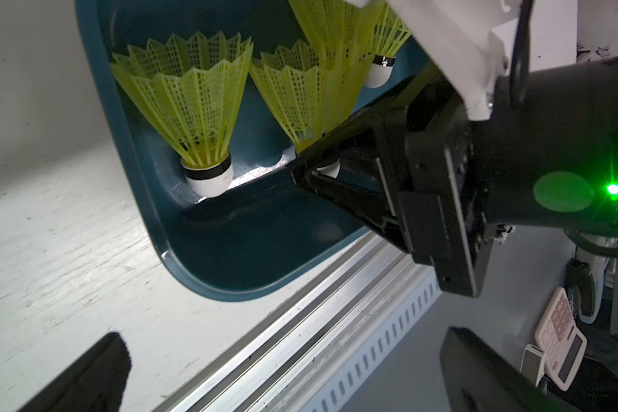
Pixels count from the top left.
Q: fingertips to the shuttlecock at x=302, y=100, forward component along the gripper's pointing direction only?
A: 10.2 cm more.
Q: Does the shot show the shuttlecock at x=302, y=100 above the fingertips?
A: Yep.
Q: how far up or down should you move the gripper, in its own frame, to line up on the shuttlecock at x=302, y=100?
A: It's 3.8 cm up.
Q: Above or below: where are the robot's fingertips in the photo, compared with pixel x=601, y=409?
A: In the photo, the robot's fingertips are above pixel x=601, y=409.
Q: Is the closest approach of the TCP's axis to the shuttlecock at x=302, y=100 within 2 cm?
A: nope
